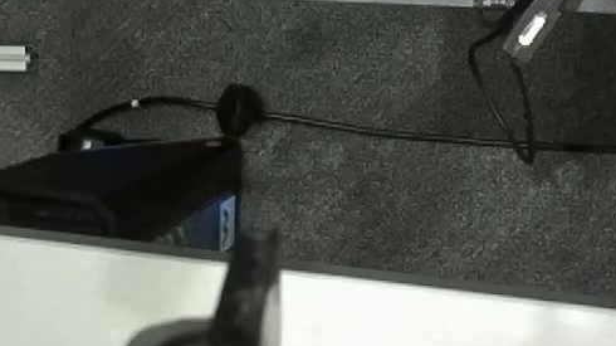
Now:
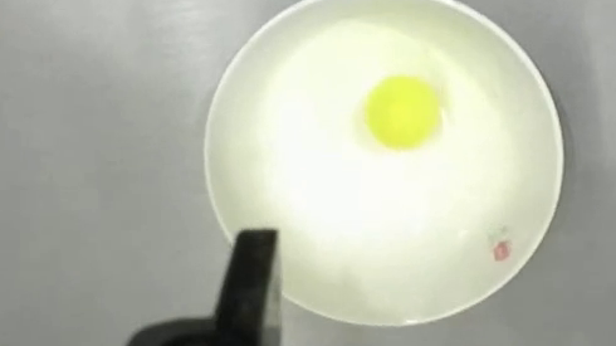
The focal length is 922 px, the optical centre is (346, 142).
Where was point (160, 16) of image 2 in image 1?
out of view
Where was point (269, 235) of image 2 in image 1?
on the gripper
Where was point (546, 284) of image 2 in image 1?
out of view
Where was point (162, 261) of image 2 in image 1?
out of view
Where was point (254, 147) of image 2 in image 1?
out of view
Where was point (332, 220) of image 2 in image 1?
out of view
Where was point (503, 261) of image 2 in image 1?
out of view
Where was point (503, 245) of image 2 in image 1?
out of view
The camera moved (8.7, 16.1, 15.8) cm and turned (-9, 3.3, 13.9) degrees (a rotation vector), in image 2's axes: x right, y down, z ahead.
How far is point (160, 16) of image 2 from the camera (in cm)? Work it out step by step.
In image 1: out of view, so can't triangulate
Depth by eye ≈ 51.8 cm
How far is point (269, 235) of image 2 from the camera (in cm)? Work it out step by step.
In image 1: it moves with the camera, so can't triangulate
Depth by eye ≈ 14.9 cm
